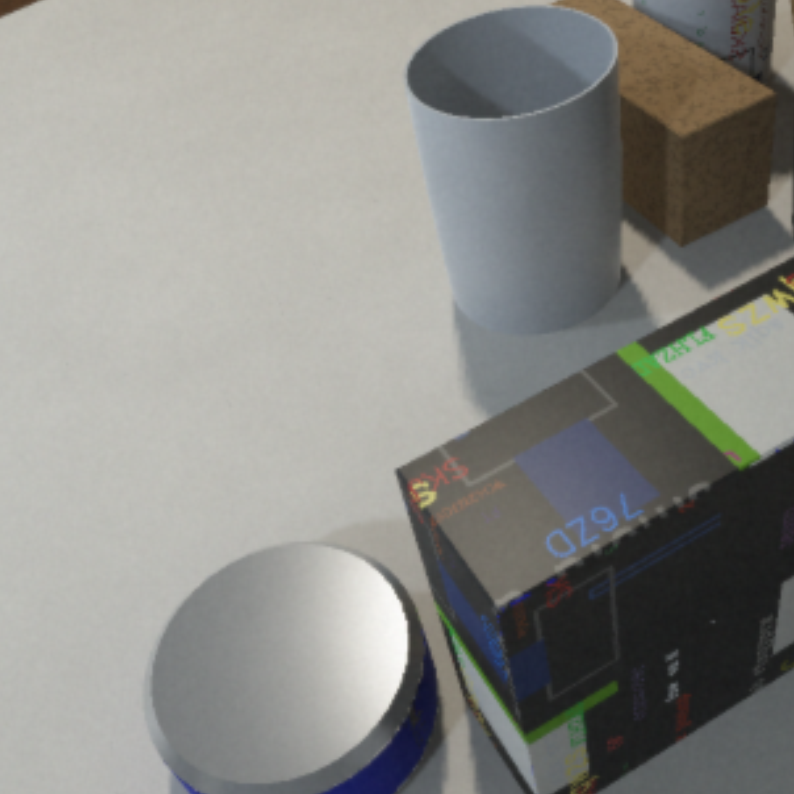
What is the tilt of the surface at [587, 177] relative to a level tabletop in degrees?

89

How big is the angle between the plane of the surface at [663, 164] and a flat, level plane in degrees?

90

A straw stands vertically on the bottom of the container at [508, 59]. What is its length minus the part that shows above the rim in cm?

10.1

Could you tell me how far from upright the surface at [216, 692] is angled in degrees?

90

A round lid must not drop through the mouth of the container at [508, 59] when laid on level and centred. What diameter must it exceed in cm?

7.4

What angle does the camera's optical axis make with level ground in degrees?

46

